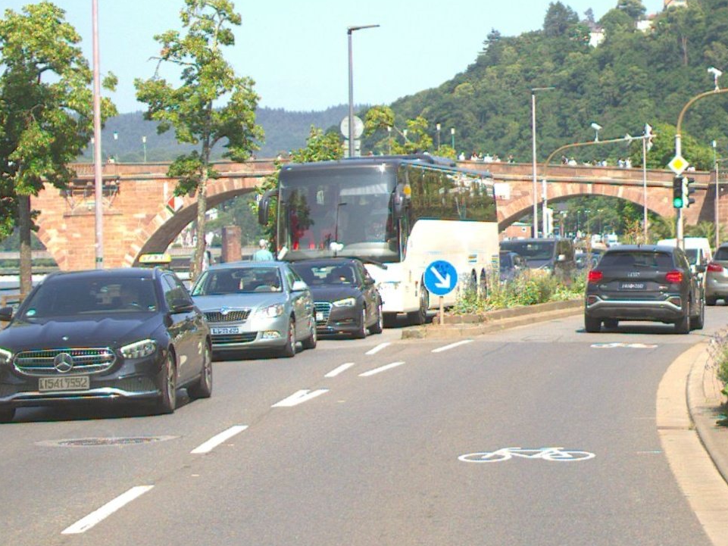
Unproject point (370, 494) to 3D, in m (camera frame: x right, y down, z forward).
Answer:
(0.04, 1.42, 16.76)

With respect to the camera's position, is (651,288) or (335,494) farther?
(651,288)

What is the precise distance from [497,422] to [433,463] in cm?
445

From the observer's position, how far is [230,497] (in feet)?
54.6

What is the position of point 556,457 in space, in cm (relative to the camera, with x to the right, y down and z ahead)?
(142, 134, 1907)

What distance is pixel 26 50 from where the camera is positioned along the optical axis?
152ft

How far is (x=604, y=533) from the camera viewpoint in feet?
46.0

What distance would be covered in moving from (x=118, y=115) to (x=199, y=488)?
2557 centimetres

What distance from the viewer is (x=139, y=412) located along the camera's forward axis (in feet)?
87.9

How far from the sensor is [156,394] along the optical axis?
25.4 metres

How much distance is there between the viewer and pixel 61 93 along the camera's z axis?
1845 inches

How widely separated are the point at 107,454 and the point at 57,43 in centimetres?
2565

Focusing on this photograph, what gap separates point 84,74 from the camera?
4736cm

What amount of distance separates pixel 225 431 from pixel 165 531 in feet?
28.9

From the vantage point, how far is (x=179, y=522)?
15.3m

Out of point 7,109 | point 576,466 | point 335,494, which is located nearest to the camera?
point 335,494

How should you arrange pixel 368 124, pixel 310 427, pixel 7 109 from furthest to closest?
pixel 368 124 → pixel 7 109 → pixel 310 427

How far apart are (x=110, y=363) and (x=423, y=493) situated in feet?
29.9

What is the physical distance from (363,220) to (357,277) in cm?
638

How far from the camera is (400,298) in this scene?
50.7 metres

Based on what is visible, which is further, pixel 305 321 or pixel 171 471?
pixel 305 321

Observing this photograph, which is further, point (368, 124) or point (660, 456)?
point (368, 124)

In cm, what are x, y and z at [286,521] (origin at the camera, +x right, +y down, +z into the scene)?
(-45, 144, 1513)
